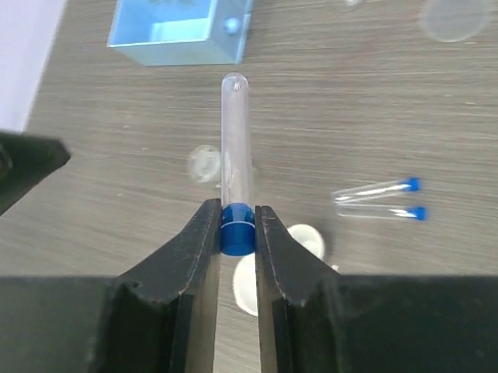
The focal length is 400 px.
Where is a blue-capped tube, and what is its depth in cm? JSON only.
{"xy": [237, 229], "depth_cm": 13.6}
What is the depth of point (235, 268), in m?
0.448
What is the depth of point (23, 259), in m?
0.615
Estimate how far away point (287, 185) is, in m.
0.445
